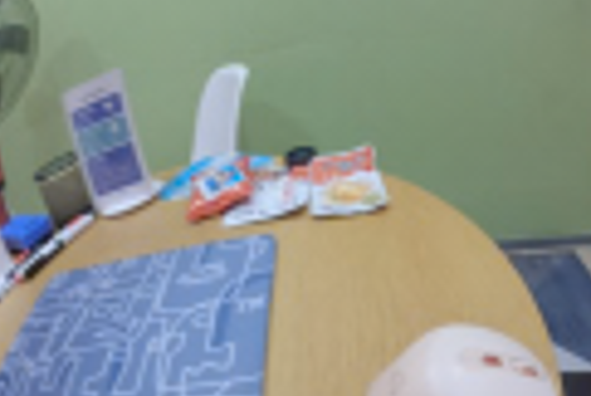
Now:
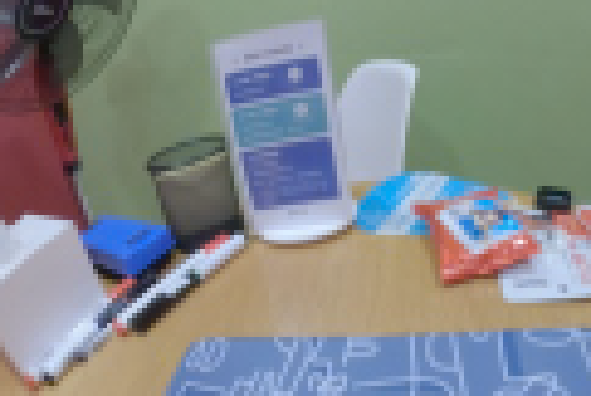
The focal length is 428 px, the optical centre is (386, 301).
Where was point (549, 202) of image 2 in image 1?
[295, 159]
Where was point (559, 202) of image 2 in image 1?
[302, 158]
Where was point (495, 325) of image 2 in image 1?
[206, 240]
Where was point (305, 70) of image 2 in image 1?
[114, 102]
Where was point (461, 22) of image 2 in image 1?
[306, 18]
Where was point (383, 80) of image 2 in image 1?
[224, 82]
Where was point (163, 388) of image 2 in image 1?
[33, 301]
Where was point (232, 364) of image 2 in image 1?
[67, 282]
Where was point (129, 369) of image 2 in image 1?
[20, 298]
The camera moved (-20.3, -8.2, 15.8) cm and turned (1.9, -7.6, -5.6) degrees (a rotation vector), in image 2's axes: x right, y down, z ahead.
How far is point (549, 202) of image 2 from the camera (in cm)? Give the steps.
Same point in image 1: (295, 159)
Lens distortion: too large to triangulate
Depth by eye ≈ 41.1 cm
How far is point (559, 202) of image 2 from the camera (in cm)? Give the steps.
Same point in image 1: (302, 158)
Lens distortion: too large to triangulate
Depth by eye ≈ 40.9 cm
